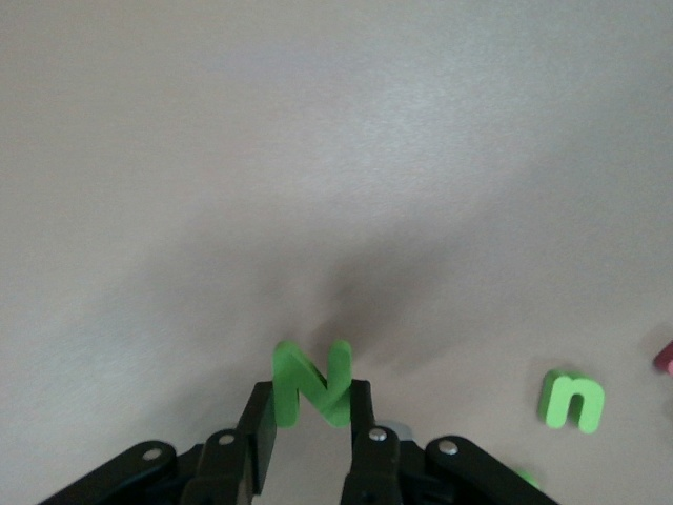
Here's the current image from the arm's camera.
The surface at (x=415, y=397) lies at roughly 18.2 centimeters from the camera.
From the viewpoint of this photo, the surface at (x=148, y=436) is 18.6 centimeters away.
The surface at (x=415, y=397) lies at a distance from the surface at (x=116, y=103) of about 18.1 centimeters.
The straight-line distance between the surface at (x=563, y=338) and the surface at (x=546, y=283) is 2.6 centimeters.
